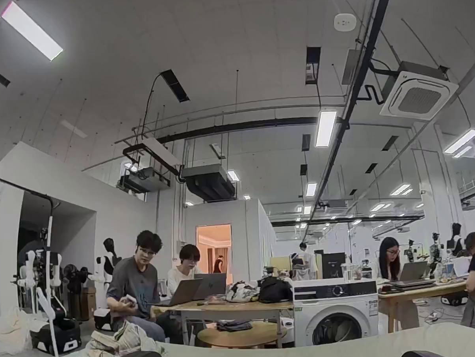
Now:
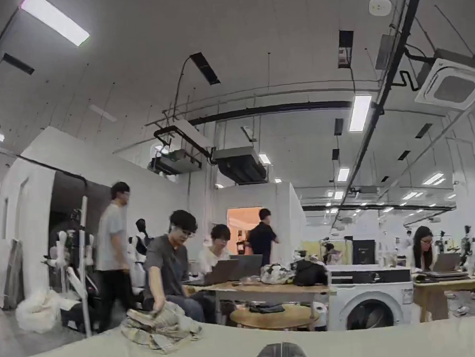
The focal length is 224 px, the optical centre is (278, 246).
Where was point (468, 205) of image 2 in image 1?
[435, 213]
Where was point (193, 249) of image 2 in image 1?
[162, 268]
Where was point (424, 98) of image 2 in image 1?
[389, 111]
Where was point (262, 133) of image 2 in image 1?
[230, 150]
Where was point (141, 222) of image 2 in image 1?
[109, 241]
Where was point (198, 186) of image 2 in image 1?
[167, 204]
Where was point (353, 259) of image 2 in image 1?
[323, 273]
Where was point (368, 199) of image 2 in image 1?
[337, 212]
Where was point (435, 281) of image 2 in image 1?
[401, 291]
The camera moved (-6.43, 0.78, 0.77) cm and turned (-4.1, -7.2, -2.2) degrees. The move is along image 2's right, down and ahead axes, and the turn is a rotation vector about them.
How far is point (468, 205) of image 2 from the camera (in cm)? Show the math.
Same point in image 1: (435, 213)
Lens distortion: too large to triangulate
Depth: about 479.3 cm
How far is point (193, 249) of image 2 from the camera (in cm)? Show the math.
Same point in image 1: (162, 268)
Lens distortion: too large to triangulate
Depth: about 610.6 cm
